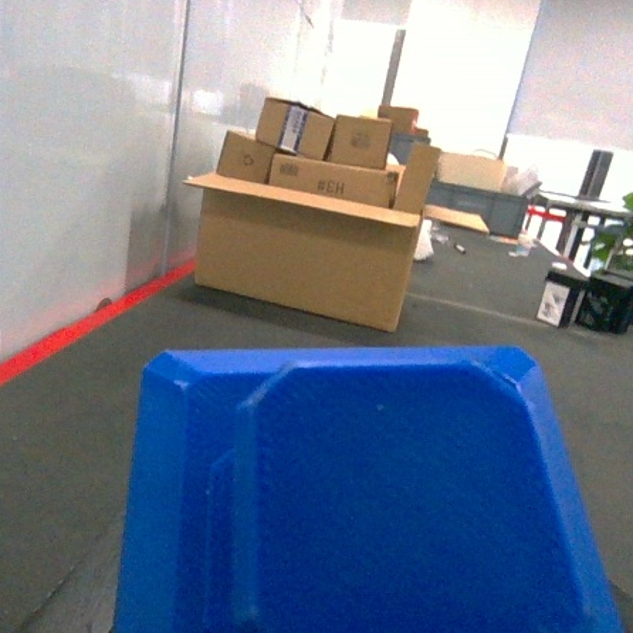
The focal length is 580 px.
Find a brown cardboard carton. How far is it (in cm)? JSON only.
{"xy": [371, 186], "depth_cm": 116.2}
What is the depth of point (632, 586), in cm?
58.1
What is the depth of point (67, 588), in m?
0.08
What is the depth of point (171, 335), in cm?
101.7
